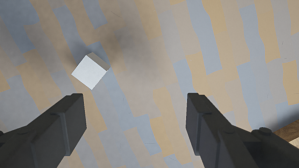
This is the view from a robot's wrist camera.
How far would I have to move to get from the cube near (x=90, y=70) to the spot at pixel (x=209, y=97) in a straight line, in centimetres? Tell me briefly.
~11.5 centimeters
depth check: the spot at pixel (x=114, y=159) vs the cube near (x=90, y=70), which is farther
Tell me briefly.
The spot at pixel (x=114, y=159) lies farther out.
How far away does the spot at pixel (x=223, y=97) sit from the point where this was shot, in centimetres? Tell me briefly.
19.4 centimeters, roughly.
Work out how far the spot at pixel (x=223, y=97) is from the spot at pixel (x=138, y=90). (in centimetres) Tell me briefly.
Best guess: 8.4 centimeters.
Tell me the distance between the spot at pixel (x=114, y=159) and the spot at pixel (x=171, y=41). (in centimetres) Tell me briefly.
Just about 13.8 centimeters.
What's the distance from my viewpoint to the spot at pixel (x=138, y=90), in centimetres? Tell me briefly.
Roughly 19.0 centimeters.
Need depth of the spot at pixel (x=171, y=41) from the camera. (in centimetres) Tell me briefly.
About 17.8 centimeters.
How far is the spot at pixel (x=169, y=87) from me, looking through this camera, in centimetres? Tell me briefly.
19.0 centimeters from the camera.
